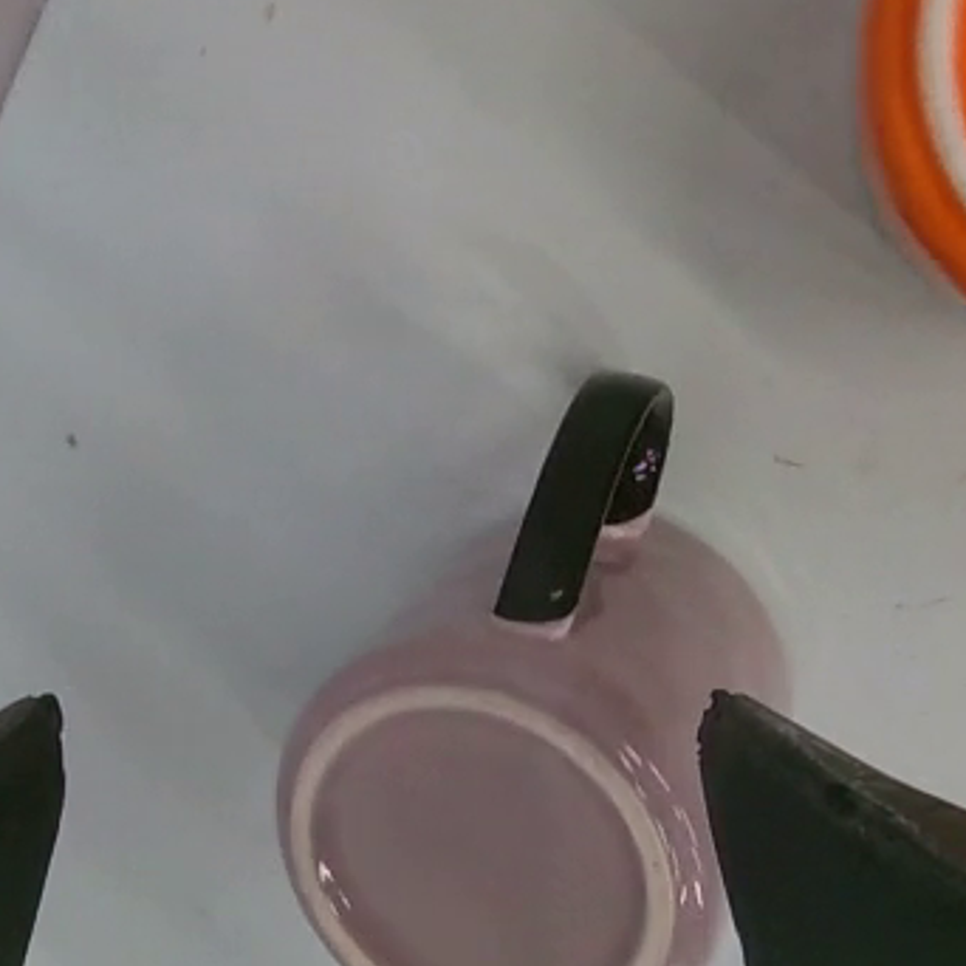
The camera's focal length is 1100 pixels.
> Please estimate how far the black handle seen at (603,464) lies ahead of the gripper tips along its pointing axis.
about 5.5 centimetres
> What's the fingertip-to-target distance if the target is the purple mug seen at (495,843)?
about 5.1 centimetres
> Is the black handle seen at (603,464) right of the gripper or left of it?
right
